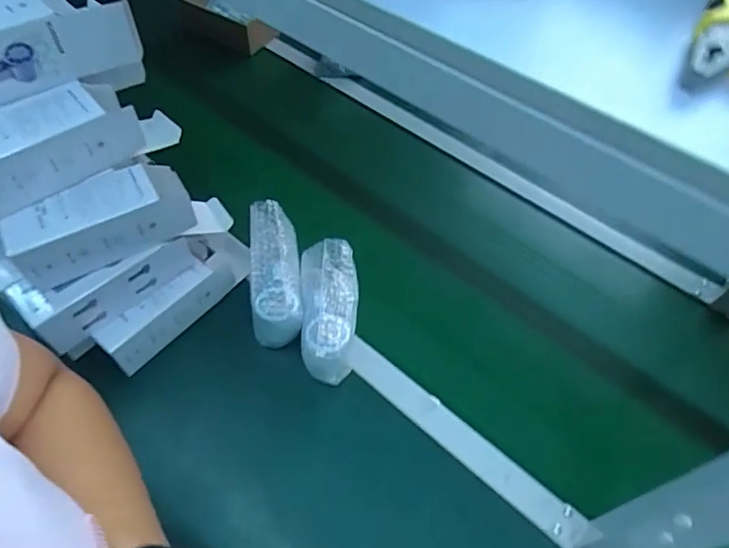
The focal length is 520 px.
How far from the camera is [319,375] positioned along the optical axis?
2.189 feet

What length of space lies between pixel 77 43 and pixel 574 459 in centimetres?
82.4

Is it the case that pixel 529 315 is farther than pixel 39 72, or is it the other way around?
pixel 529 315

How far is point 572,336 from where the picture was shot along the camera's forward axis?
741mm

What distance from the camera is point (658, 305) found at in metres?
0.788

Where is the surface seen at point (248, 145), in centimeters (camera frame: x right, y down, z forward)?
(-21.4, -23.6, 95.2)

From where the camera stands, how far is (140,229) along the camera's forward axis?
59.9 centimetres

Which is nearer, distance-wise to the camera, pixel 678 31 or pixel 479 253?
pixel 678 31

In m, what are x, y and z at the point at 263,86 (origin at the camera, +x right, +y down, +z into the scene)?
(-0.216, -0.399, 1.100)

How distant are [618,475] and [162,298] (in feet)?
2.185

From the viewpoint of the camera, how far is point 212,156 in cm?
93.7

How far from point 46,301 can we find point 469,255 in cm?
57.5

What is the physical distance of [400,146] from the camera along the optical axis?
37.79 inches

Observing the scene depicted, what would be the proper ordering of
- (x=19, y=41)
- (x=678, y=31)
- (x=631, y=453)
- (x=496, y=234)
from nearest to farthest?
(x=678, y=31)
(x=19, y=41)
(x=631, y=453)
(x=496, y=234)

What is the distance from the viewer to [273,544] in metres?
0.769

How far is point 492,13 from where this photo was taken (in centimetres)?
37.0

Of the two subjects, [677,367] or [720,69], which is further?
[677,367]

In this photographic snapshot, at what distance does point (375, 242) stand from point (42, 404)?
59.5 cm

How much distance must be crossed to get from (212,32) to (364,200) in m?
0.522

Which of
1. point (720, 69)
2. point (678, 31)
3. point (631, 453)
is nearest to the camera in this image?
point (720, 69)

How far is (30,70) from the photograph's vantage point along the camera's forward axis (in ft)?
1.821

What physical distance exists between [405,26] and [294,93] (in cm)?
79.0

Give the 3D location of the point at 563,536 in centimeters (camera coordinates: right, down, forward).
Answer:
(22.6, 29.7, 58.6)
